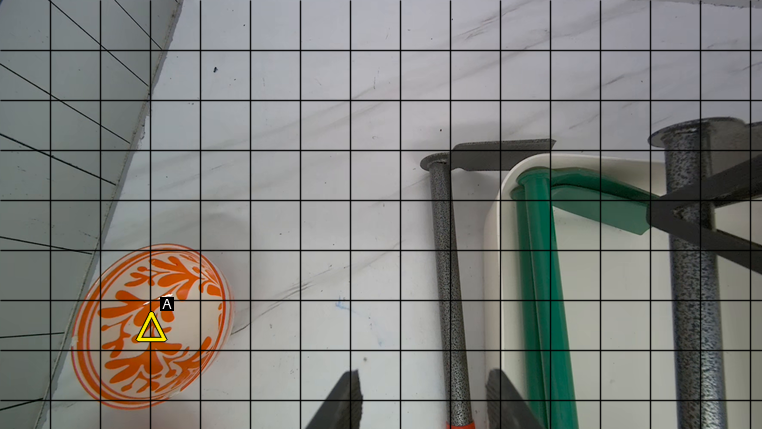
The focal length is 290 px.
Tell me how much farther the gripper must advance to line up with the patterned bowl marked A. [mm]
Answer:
Looks like 125 millimetres.
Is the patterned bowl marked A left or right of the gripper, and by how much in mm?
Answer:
Around 228 millimetres left.
